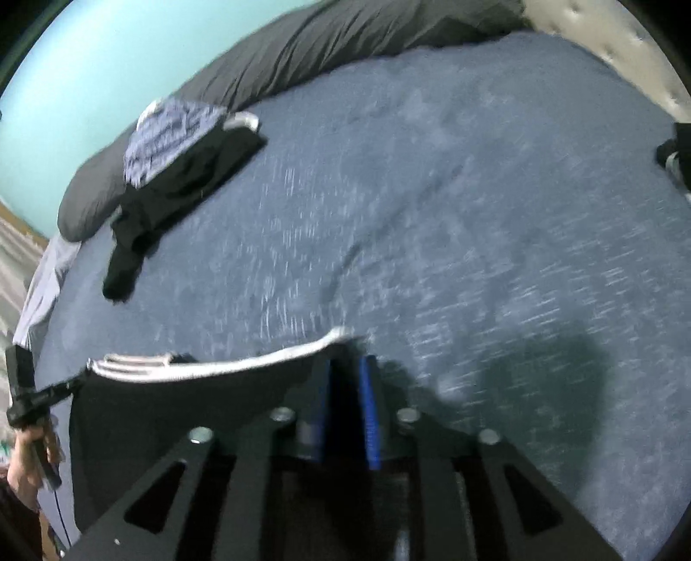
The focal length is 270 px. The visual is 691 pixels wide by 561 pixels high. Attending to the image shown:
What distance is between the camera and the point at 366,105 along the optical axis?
1.003 feet

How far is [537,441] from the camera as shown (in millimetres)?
92

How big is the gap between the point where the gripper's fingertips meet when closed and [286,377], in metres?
0.04

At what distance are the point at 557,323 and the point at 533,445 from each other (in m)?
0.07

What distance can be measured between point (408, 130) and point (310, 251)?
0.586 ft

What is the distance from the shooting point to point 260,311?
195 millimetres

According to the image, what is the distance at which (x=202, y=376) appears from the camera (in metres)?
0.16

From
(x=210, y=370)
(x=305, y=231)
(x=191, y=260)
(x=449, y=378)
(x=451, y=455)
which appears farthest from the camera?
(x=191, y=260)

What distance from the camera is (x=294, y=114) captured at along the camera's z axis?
37.6 cm

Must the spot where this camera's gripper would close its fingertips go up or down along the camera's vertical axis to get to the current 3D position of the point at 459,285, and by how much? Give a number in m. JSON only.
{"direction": "up", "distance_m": 0.042}

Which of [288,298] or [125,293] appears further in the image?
[125,293]

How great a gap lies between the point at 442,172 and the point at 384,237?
0.08 metres

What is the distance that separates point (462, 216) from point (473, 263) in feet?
0.13

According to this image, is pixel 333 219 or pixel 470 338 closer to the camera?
pixel 470 338

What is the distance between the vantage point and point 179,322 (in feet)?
0.74

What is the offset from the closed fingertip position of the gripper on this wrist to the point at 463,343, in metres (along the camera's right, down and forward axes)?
(0.063, -0.011, 0.003)

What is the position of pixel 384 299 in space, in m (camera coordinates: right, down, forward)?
(0.024, 0.002, 0.161)

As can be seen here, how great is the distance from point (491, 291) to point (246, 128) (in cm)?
41.6

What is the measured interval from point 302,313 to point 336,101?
36.7cm

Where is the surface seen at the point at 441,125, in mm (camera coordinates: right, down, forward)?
(105, -183, 231)

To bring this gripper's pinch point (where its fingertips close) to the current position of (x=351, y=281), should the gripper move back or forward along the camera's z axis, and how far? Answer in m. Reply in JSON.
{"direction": "forward", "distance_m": 0.047}

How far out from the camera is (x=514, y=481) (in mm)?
49

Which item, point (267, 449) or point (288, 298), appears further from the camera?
point (288, 298)

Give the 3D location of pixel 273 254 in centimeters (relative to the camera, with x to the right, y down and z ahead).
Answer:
(-5.9, -3.5, 21.7)

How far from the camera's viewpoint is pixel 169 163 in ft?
1.22

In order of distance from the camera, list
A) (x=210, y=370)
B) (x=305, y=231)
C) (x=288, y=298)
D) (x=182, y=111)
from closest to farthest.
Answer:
(x=210, y=370)
(x=288, y=298)
(x=305, y=231)
(x=182, y=111)

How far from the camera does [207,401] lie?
14.7 cm
